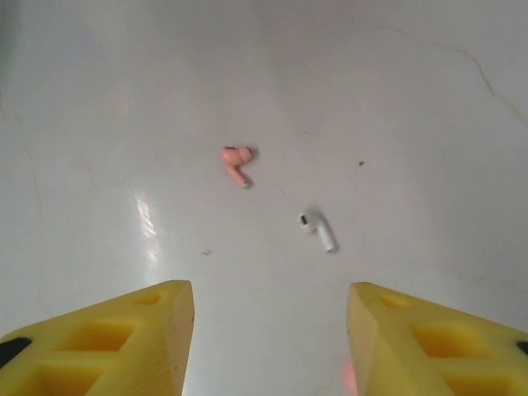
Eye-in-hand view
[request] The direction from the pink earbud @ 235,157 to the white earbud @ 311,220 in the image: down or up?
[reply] Down.
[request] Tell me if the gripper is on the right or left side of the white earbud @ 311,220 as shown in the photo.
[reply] Left.
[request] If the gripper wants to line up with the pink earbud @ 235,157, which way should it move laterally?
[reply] Left.
